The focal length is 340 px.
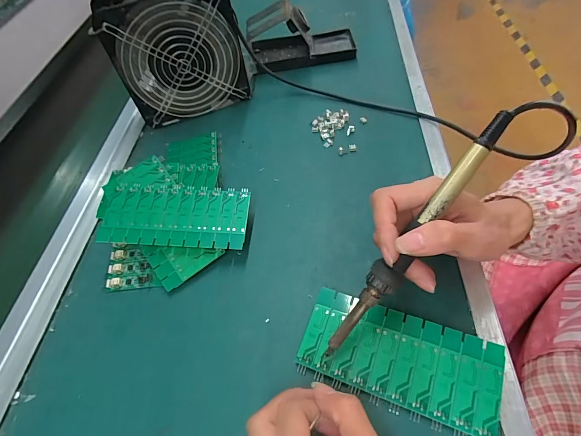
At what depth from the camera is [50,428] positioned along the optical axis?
0.260 metres

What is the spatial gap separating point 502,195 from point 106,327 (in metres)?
0.363

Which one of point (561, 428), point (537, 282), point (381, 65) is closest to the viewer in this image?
point (561, 428)

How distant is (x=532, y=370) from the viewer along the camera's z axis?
335mm

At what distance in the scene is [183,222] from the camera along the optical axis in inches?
12.75

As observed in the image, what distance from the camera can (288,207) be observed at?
357 millimetres

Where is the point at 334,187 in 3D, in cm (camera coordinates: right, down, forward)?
(4.8, -3.4, 36.9)

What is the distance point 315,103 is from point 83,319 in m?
0.363

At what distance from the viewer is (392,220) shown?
226 millimetres

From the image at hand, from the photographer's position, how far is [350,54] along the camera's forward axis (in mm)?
501

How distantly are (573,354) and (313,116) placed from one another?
1.218 ft

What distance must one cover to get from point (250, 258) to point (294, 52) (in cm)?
38.1

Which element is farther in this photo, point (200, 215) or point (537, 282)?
point (537, 282)

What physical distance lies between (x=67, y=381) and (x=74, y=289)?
0.288 ft

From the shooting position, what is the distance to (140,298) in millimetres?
313

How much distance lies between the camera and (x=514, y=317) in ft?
1.291

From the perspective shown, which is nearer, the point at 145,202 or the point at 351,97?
the point at 145,202

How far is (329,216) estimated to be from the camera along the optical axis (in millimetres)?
346

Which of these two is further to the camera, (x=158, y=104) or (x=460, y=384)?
(x=158, y=104)

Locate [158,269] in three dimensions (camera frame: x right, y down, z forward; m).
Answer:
(-0.124, 0.048, 0.316)

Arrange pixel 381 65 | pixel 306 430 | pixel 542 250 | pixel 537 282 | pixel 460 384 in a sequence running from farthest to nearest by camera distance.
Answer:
pixel 381 65
pixel 537 282
pixel 542 250
pixel 460 384
pixel 306 430

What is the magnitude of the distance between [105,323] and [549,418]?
0.423 m

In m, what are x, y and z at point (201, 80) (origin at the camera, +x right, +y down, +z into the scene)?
(-0.114, -0.178, 0.436)
